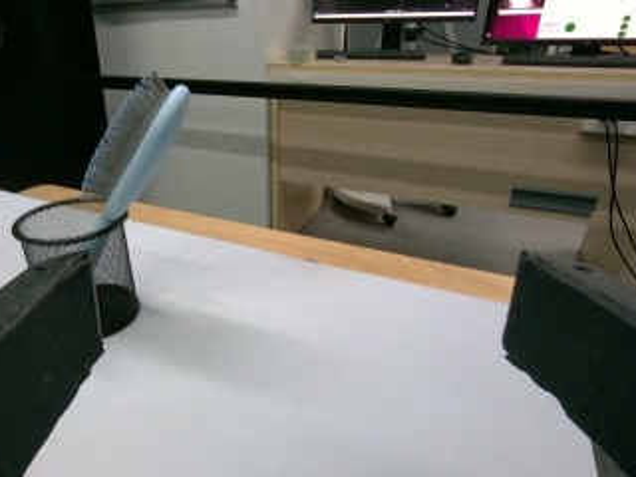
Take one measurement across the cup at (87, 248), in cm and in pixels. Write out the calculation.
Real span ≈ 11.2 cm
Edge pixels: (42, 206), (136, 295)
Apparent span = sqrt((136 - 42)^2 + (295 - 206)^2) = 129 px
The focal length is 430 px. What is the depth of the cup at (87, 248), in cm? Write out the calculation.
Distance from the camera = focal length * real span / apparent span = 430 * 11.2 / 129 = 37.3 cm
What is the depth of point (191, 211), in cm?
182.0
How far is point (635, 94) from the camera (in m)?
1.006
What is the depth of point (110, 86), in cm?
141.6
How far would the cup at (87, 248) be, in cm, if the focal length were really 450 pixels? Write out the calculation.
Distance from the camera = focal length * real span / apparent span = 450 * 11.2 / 129 = 39.1 cm
